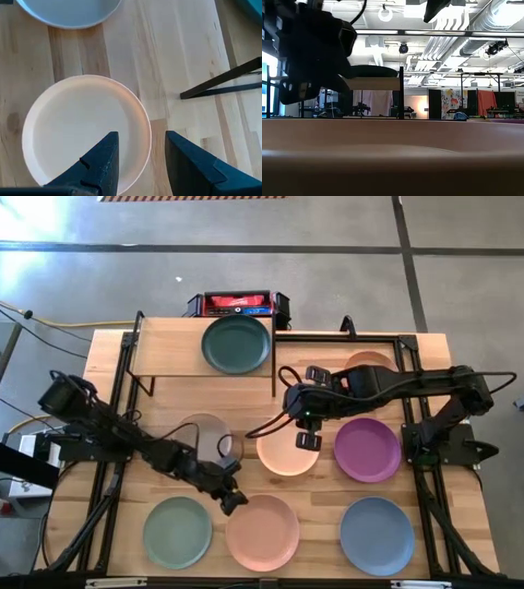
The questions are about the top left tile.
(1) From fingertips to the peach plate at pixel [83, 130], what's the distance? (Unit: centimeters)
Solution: 24.6cm
